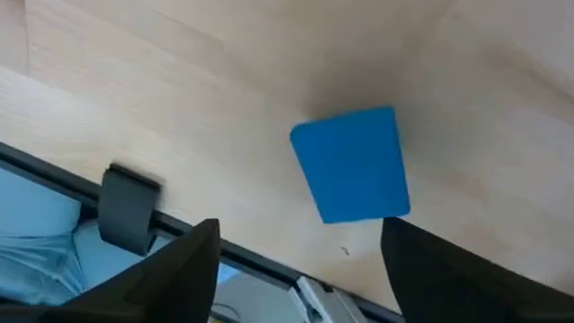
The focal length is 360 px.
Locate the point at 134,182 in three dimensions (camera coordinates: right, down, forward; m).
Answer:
(-0.067, 0.009, 0.154)

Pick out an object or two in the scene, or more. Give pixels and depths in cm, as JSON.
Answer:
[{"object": "black rail", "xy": [19, 160], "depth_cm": 16.9}, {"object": "blue block", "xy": [352, 162], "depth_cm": 10.8}]

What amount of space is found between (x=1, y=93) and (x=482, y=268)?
0.182 m

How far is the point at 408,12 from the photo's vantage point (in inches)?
3.97

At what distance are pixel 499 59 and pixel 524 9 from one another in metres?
0.013

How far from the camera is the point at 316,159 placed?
0.109 metres

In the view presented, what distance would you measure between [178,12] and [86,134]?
0.075m

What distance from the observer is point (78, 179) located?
6.67 inches

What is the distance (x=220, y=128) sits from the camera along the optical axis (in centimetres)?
13.6

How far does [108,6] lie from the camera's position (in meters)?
0.114

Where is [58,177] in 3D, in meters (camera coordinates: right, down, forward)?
(-0.114, 0.008, 0.170)

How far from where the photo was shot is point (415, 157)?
0.129 metres

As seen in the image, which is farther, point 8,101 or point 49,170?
point 49,170

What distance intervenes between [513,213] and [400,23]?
84 mm

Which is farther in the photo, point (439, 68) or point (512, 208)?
point (512, 208)

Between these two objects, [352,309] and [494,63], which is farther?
[352,309]

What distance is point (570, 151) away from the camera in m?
0.117

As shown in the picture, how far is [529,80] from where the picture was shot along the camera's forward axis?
10.6 cm
